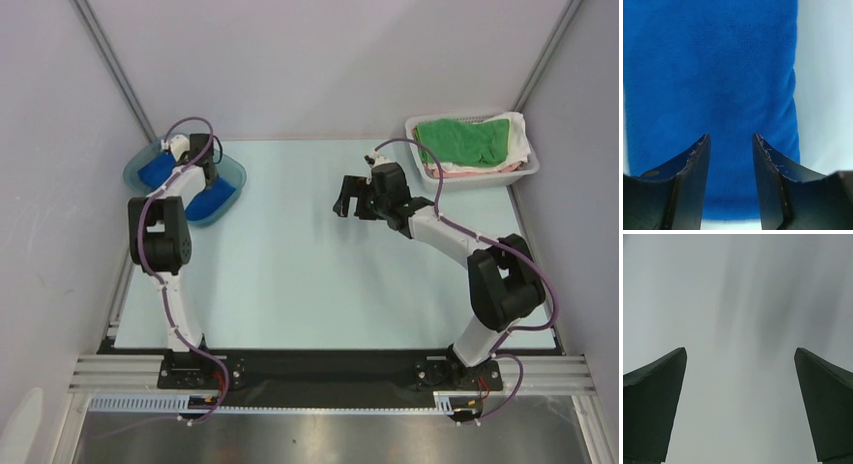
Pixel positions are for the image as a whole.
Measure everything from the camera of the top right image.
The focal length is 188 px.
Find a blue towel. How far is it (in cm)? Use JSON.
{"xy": [712, 77], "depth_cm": 17.6}
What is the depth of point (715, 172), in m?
0.180
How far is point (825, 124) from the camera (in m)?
0.210
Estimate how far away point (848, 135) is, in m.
0.215
